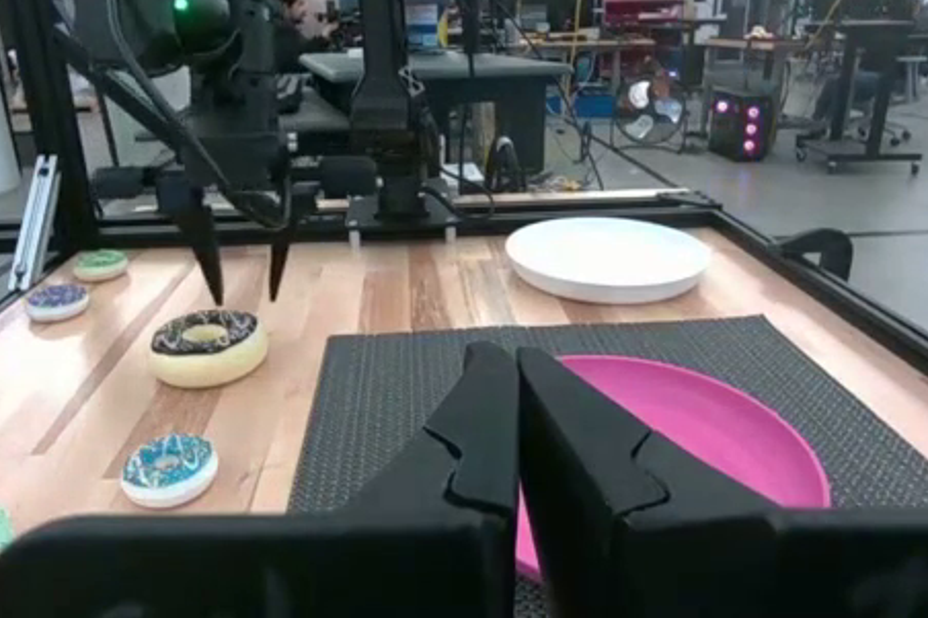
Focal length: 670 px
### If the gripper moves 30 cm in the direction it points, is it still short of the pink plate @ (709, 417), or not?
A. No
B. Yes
A

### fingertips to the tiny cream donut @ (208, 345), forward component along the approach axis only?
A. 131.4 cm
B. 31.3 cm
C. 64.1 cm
B

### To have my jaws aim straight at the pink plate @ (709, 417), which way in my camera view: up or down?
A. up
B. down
B

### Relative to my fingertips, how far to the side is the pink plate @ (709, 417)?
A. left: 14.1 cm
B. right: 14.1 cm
B

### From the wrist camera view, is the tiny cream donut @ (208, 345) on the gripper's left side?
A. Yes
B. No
A

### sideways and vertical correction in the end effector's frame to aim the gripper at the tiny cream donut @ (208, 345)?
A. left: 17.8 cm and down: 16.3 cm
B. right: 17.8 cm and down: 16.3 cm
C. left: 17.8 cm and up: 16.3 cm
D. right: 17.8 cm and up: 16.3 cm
A

